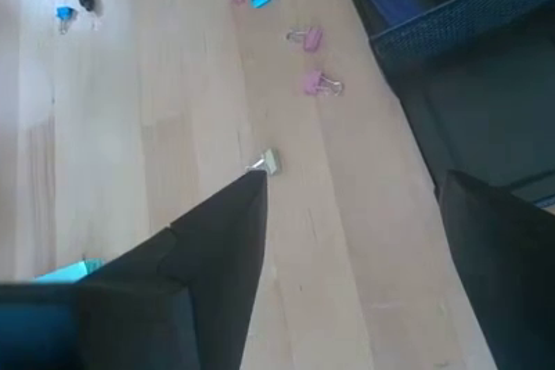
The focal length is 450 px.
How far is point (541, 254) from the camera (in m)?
0.067
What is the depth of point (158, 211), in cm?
31.7
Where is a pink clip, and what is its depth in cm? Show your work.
Pixel: (319, 83)
Endpoints: (303, 83), (342, 83)
Apparent size = 342 - 303 = 39 px
Physical size ≈ 2.6 cm
Distance from the camera = focal length · physical size / apparent size = 450 · 2.6 / 39 = 30.0 cm
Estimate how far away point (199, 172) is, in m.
0.311
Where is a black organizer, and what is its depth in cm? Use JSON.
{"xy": [550, 110], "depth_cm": 22.9}
